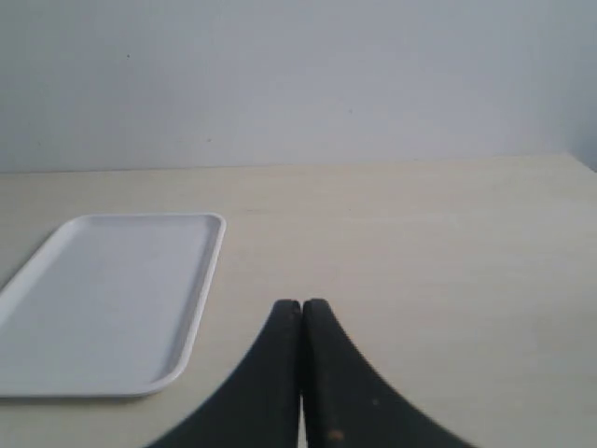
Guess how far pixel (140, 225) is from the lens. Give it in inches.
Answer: 21.6 inches or so.
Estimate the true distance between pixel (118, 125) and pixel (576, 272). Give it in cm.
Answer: Estimated: 59.4 centimetres.
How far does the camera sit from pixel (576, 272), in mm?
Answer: I'd say 455 millimetres.
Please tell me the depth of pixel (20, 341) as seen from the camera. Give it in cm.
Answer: It's about 39.0 centimetres away.
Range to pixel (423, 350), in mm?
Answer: The depth is 371 millimetres.
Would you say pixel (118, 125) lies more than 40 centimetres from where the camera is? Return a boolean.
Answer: true
